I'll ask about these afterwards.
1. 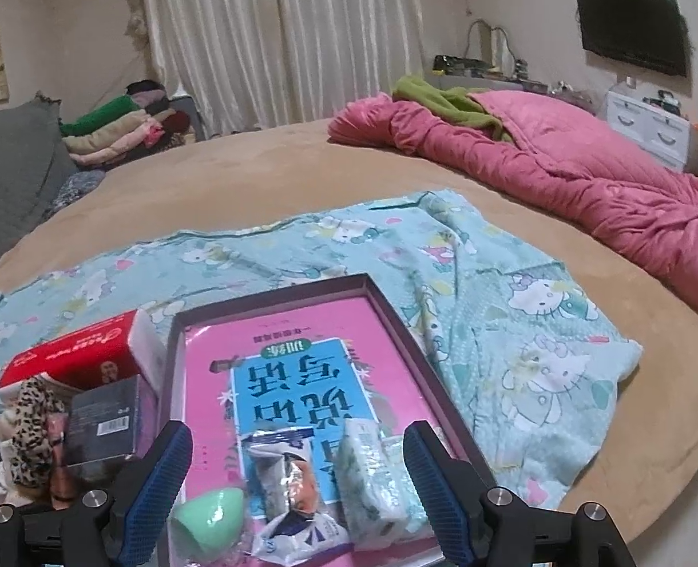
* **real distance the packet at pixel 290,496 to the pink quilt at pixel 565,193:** 0.672 m.
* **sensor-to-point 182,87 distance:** 2.196 m.
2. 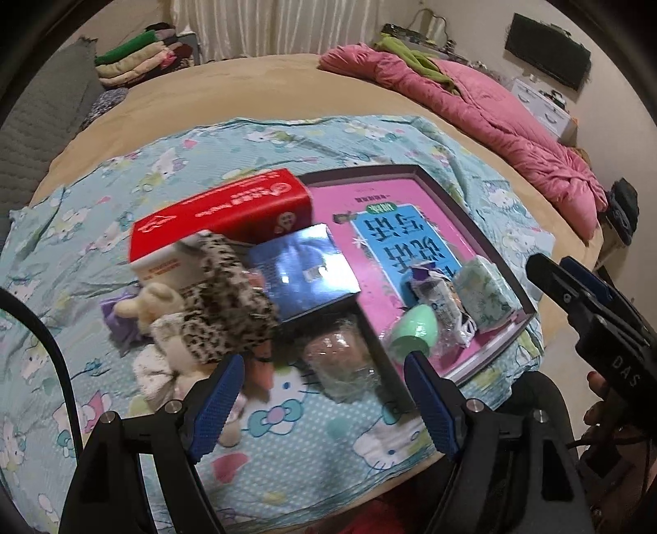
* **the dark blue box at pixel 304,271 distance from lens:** 0.200 m.
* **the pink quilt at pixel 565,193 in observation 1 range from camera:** 0.573 m.
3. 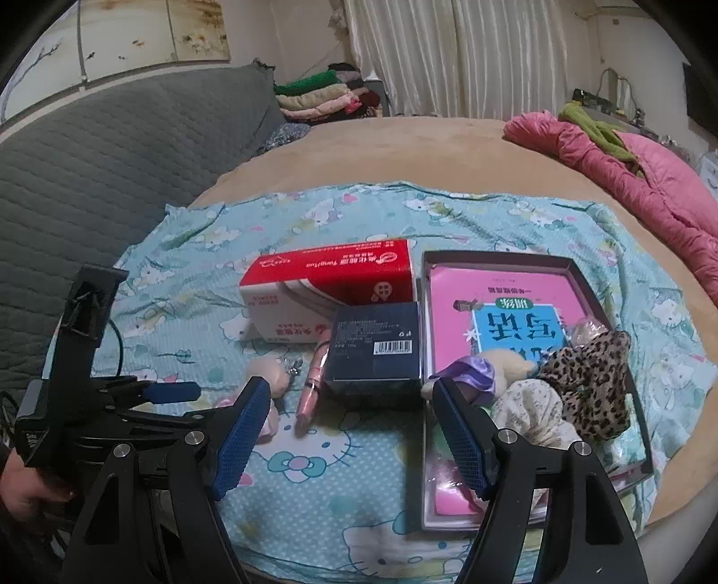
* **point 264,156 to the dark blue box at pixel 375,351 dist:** 1.127 m.
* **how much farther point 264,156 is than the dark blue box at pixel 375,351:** 0.805 m.
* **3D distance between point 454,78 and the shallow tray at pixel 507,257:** 2.693 m.
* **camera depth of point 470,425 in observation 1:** 0.262 m.
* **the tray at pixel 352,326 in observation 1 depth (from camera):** 0.368 m.
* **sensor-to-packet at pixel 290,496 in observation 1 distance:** 0.185 m.
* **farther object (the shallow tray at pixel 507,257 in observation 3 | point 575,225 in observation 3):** Point 575,225 in observation 3.
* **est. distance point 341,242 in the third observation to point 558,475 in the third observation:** 0.434 m.
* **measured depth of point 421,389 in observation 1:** 0.293 m.
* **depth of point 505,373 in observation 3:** 0.189 m.
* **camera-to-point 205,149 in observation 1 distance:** 1.394 m.
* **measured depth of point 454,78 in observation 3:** 1.826 m.
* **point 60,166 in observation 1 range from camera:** 1.231 m.
